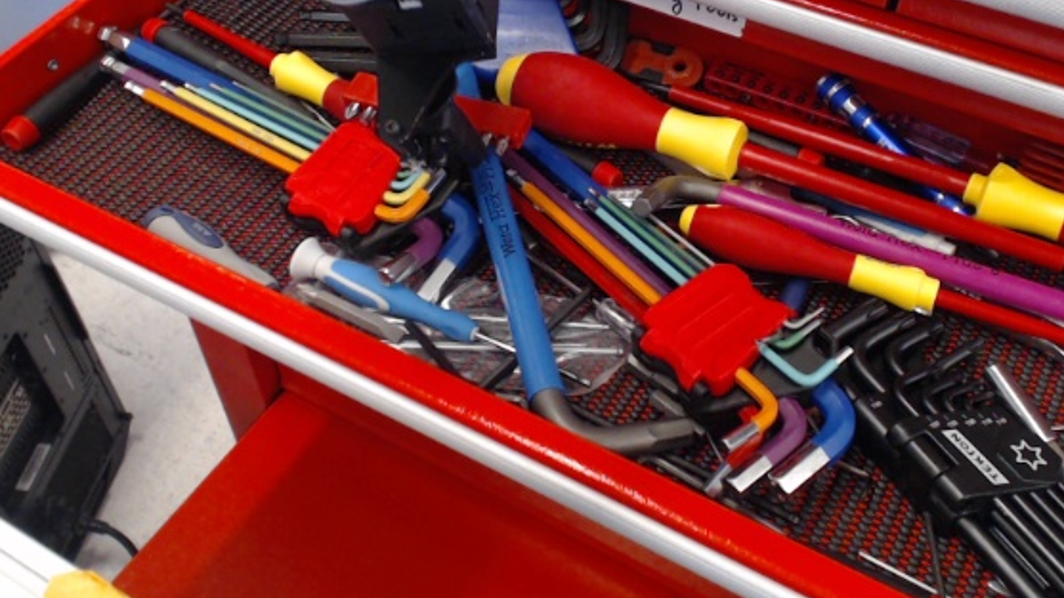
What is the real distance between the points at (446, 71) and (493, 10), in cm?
2.8
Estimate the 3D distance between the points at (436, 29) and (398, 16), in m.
0.01
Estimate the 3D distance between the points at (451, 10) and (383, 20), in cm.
2.6
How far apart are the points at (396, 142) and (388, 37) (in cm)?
3.8
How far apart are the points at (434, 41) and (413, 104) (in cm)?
2.4
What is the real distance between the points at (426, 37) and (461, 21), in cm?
1.7
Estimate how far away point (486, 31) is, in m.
0.41
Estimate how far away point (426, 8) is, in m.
0.40
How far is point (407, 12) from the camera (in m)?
0.40
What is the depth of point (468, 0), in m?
0.40
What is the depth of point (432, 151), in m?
0.44
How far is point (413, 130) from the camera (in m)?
0.41
